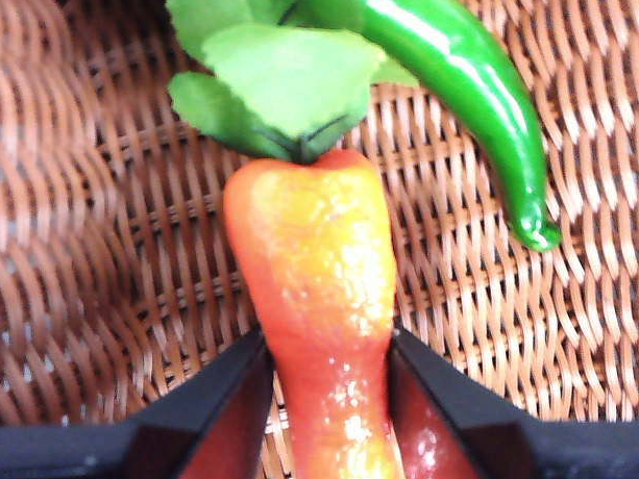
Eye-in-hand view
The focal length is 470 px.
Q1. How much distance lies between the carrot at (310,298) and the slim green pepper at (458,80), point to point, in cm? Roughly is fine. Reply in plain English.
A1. Measured in 3D, the distance from the carrot at (310,298) to the slim green pepper at (458,80) is 7 centimetres.

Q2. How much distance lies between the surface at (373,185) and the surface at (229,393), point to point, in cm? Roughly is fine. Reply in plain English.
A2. Measured in 3D, the distance from the surface at (373,185) to the surface at (229,393) is 5 centimetres.

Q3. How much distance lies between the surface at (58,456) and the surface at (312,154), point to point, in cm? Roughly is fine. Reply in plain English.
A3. Measured in 3D, the distance from the surface at (58,456) to the surface at (312,154) is 7 centimetres.

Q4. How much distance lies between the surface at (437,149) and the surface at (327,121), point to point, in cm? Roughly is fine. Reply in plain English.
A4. Measured in 3D, the distance from the surface at (437,149) to the surface at (327,121) is 6 centimetres.

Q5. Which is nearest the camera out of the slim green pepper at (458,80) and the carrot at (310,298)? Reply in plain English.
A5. Looking at the slim green pepper at (458,80) and the carrot at (310,298), the camera sits closer to the carrot.

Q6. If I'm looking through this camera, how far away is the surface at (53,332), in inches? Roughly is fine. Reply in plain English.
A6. In this image, the depth of the surface at (53,332) is roughly 4 inches.

